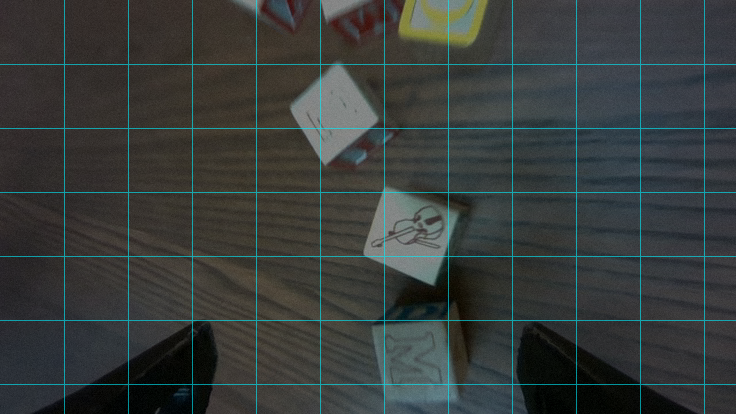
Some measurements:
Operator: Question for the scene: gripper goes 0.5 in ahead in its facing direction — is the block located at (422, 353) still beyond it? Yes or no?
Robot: Yes
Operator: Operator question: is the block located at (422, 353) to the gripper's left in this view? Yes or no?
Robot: No
